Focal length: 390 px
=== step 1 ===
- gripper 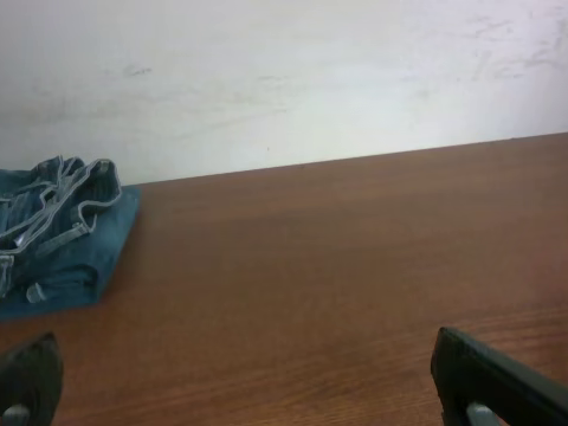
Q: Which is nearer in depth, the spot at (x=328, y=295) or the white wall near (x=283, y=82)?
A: That would be the spot at (x=328, y=295).
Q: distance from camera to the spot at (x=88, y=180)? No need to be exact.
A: Maybe 41 centimeters.
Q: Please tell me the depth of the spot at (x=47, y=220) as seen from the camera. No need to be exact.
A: About 35 centimeters.
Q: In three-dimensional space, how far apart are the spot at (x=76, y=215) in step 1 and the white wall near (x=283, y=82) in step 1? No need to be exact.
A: I'd say 36 centimeters.
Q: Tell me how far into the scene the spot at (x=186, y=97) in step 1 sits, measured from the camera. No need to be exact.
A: About 56 centimeters from the camera.
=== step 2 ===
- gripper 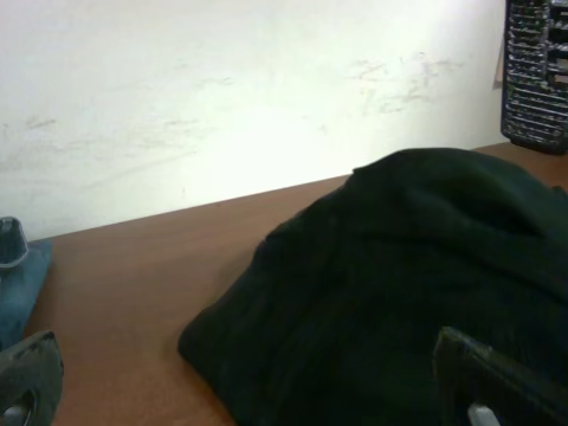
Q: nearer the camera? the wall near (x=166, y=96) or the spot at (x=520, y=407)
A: the spot at (x=520, y=407)
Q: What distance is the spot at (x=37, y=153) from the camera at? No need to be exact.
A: About 51 centimeters.
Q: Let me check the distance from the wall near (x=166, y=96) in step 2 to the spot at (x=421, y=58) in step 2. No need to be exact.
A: approx 48 centimeters
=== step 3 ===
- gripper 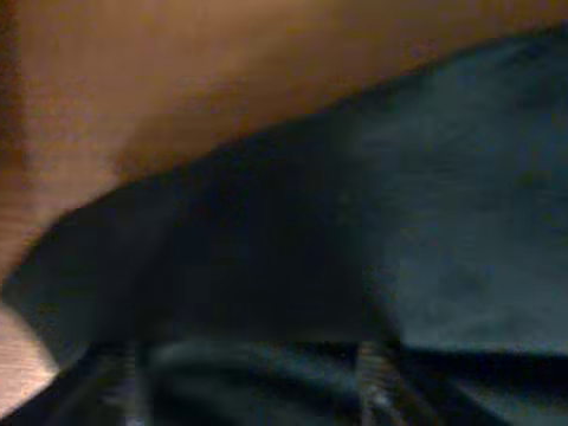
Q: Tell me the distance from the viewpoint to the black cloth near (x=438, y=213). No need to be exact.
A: Looks like 12 centimeters.
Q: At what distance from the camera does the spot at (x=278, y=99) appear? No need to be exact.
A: Looks like 12 centimeters.
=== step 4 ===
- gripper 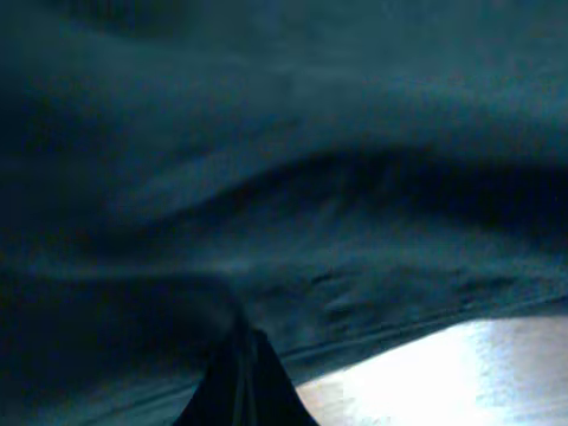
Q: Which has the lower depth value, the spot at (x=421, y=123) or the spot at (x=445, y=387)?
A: The spot at (x=421, y=123) is closer to the camera.
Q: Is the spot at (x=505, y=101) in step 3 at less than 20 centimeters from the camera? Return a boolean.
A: True
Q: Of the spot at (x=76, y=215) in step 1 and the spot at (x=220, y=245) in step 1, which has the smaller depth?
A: The spot at (x=76, y=215) in step 1 is closest.
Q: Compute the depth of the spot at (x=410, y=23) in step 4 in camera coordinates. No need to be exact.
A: About 10 centimeters.
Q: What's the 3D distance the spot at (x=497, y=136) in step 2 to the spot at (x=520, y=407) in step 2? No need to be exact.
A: Around 98 centimeters, point to point.
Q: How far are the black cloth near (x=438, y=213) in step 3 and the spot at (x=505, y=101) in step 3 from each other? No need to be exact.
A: Approximately 3 centimeters.
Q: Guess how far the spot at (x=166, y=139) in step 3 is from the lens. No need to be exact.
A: It's about 12 centimeters away.
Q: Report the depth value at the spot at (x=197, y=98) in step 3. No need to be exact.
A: Estimated at 12 centimeters.
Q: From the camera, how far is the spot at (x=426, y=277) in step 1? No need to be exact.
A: About 40 centimeters from the camera.
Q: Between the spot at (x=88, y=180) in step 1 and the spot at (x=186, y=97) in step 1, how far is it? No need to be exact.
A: It's about 21 centimeters.
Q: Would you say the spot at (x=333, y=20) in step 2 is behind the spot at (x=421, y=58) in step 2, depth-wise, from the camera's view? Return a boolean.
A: False
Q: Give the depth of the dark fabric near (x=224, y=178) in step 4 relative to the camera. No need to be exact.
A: Approximately 10 centimeters.
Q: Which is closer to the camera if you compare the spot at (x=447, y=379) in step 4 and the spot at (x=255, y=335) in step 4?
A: I'd say the spot at (x=255, y=335) in step 4.
